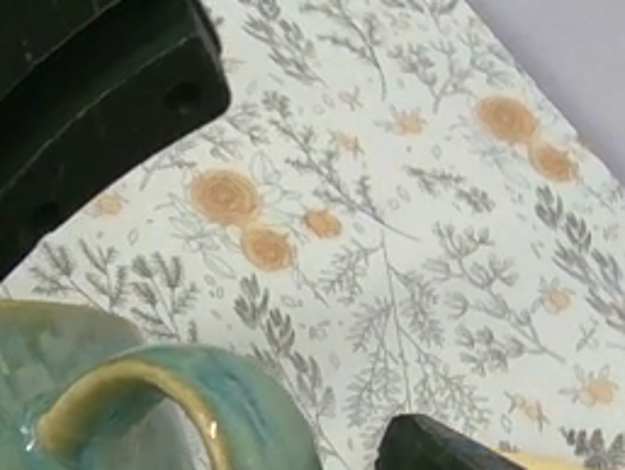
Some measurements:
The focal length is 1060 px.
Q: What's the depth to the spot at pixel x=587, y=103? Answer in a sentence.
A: From the viewpoint of this photo, the spot at pixel x=587, y=103 is 70.4 centimeters away.
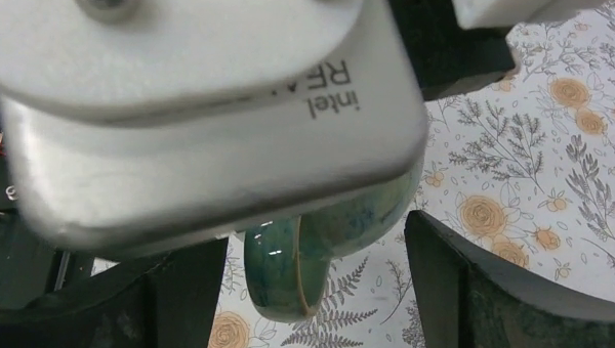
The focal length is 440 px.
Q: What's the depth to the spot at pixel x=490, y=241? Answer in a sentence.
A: From the viewpoint of this photo, the spot at pixel x=490, y=241 is 37.1 centimeters away.
